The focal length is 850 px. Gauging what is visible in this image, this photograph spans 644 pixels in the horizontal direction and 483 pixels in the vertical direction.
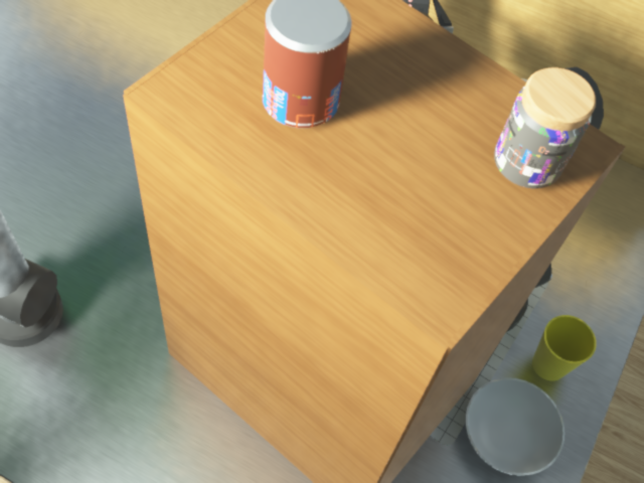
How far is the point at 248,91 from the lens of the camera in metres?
0.816

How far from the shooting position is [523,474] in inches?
48.45

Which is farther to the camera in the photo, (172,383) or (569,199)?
(172,383)

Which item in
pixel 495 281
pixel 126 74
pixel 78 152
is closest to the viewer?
pixel 495 281

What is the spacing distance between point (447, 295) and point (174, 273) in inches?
17.14

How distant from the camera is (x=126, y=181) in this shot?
1.485 m

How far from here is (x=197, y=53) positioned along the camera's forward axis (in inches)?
32.87

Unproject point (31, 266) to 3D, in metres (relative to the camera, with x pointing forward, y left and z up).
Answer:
(1.242, 0.426, -0.036)

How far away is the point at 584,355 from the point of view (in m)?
1.309

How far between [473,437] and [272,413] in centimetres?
32.8

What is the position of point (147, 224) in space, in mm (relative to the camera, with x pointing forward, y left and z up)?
(997, 205, 20)

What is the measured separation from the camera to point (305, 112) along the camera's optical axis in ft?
2.535

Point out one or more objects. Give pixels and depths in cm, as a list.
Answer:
- jar (544, 128): 71.3 cm
- cup (566, 344): 135.7 cm
- bowl (514, 427): 131.0 cm
- can (305, 60): 71.5 cm

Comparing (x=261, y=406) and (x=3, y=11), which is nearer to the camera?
(x=261, y=406)

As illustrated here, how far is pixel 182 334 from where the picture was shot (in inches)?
47.34

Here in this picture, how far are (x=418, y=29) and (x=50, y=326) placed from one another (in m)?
0.760

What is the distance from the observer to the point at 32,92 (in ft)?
5.147

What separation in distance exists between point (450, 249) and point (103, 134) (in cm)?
96.0
